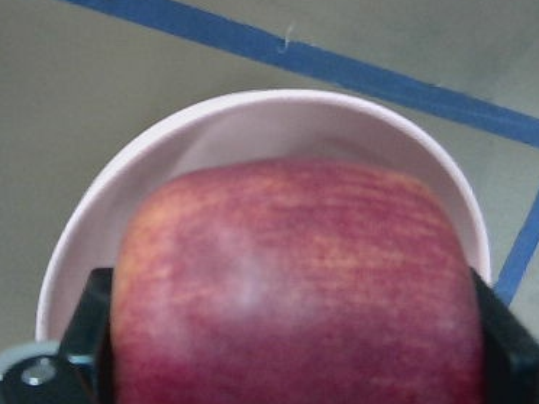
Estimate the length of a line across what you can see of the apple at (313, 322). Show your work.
Physical size ≈ 6.5 cm
Edges: (112, 322), (478, 322)
Size in pixels = 478 − 112 = 366 px
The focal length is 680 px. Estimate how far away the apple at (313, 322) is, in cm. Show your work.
Distance = focal length × physical size / size in pixels = 680 × 6.5 / 366 = 12.1 cm
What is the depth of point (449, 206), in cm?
18.7
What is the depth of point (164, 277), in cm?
11.8
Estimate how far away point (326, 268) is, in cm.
11.6
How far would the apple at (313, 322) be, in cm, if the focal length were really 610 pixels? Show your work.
Distance = focal length × physical size / size in pixels = 610 × 6.5 / 366 = 10.8 cm
